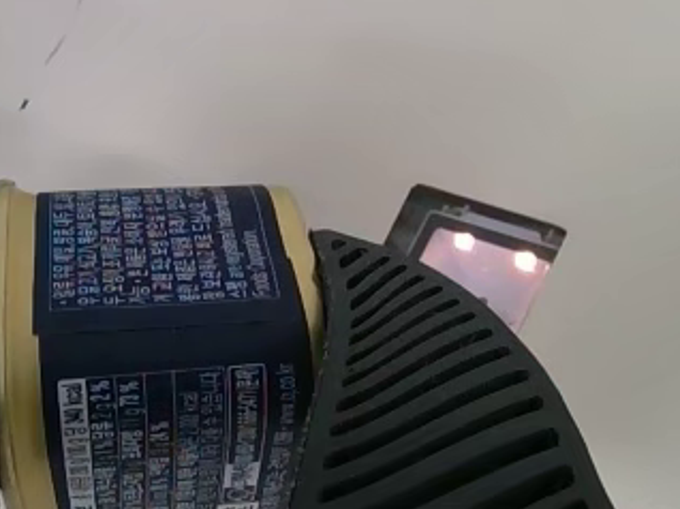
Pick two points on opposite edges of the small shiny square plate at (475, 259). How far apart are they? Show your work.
Actual size ≈ 6.1 cm
Opposite edges: (401, 207), (541, 280)
Size in pixels = √((541 - 401)² + (280 - 207)²) = 158 px
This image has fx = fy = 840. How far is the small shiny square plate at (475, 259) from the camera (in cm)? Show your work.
Distance = focal length × actual size / size in pixels = 840 × 6.1 / 158 = 32.4 cm
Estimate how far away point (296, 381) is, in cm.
10.8
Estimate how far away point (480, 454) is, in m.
0.081
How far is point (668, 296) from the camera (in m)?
0.274
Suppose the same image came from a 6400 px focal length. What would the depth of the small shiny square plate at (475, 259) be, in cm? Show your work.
Distance = focal length × actual size / size in pixels = 6400 × 6.1 / 158 = 247.1 cm
